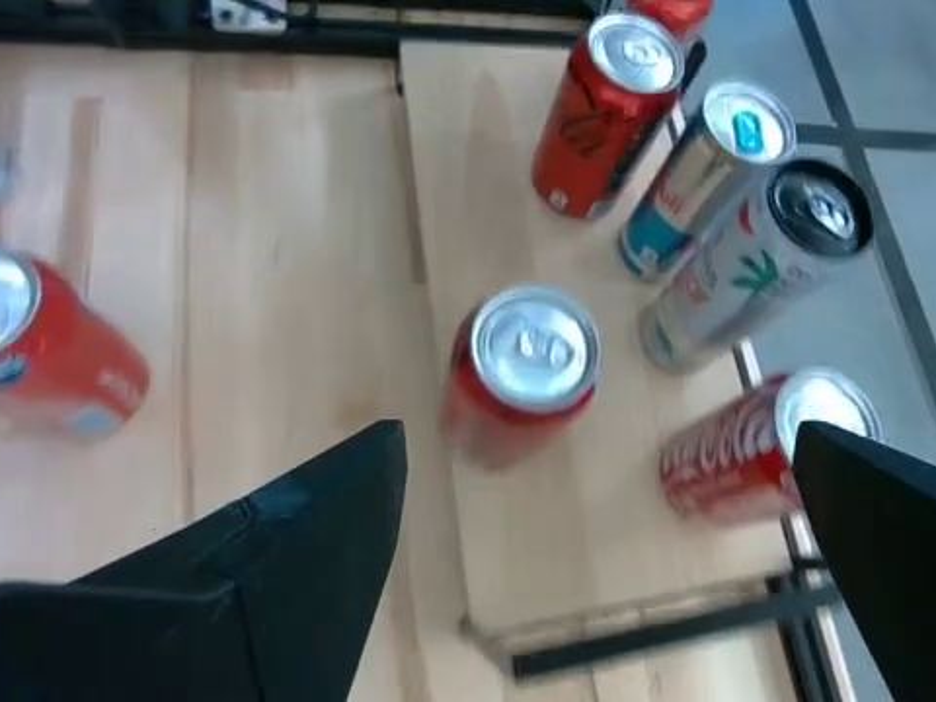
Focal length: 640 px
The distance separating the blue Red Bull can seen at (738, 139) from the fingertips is 252 mm.
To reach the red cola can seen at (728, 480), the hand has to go right.
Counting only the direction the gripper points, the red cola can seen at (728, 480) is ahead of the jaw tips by 165 mm.
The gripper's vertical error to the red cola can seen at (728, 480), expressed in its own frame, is 112 mm down.
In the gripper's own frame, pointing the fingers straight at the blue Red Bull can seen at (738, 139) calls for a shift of 80 mm right and 40 mm up.
